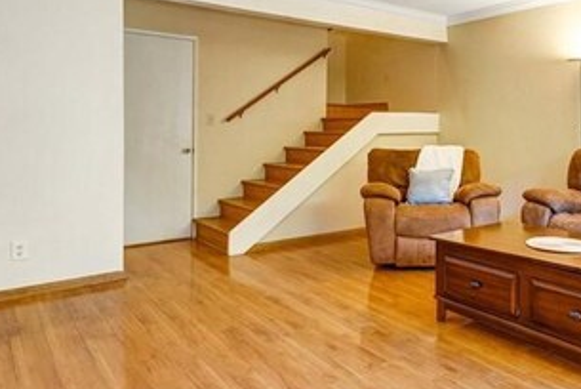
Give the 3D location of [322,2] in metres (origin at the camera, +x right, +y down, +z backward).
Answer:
(0.30, -1.80, -4.48)

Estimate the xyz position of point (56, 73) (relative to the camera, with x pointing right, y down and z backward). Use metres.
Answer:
(-1.50, -0.84, -3.63)

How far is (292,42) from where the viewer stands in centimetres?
571

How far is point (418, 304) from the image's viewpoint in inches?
123

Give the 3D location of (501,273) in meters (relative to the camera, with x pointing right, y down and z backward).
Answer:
(1.07, 0.40, -2.41)

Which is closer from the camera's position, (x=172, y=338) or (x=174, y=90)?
(x=172, y=338)

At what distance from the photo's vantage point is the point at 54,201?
148 inches

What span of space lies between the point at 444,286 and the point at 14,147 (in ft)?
9.28

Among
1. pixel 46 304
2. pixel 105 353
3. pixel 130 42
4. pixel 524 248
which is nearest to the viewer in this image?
pixel 524 248

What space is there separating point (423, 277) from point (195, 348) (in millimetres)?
1686

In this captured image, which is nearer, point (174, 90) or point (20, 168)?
point (20, 168)

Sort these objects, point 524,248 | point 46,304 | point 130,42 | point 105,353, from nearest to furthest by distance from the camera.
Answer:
point 524,248 → point 105,353 → point 46,304 → point 130,42

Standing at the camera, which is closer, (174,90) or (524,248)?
(524,248)

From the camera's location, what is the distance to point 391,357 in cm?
246

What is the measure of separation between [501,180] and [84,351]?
3849 millimetres

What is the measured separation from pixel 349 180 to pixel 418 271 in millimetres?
1533

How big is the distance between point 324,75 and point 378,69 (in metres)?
1.10

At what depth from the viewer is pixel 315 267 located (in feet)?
13.4

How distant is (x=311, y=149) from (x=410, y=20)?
179 cm

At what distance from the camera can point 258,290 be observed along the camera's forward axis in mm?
3601

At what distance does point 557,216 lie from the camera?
3.21 meters

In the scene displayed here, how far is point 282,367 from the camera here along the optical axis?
248 cm

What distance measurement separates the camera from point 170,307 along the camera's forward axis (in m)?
3.40
